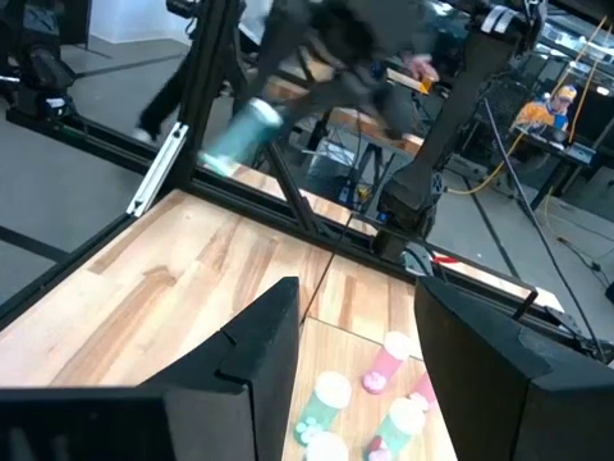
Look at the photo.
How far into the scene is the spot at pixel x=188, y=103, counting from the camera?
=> About 2.0 feet.
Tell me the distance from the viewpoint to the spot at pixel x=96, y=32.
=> About 11.9 feet.
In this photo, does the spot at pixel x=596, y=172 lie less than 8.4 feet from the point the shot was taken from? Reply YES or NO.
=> NO.
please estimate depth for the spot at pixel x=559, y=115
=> About 12.6 feet.
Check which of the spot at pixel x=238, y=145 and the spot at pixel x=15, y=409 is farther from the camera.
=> The spot at pixel x=238, y=145.
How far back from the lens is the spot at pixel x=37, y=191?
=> About 6.3 feet.
